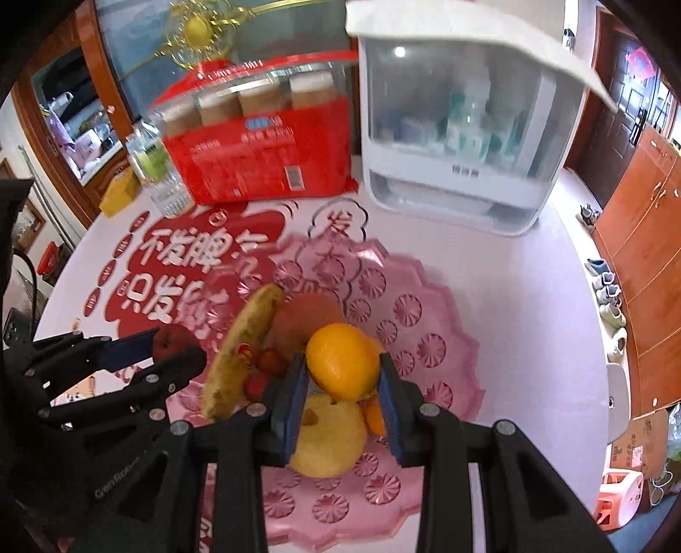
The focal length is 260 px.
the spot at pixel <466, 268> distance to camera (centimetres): 30.0
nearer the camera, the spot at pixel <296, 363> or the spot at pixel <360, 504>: spot at pixel <296, 363>
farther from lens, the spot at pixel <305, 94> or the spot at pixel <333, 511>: spot at pixel <305, 94>
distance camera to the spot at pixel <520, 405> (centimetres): 21.0
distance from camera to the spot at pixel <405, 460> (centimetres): 6.6
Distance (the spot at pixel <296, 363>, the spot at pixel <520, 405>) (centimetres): 24.9
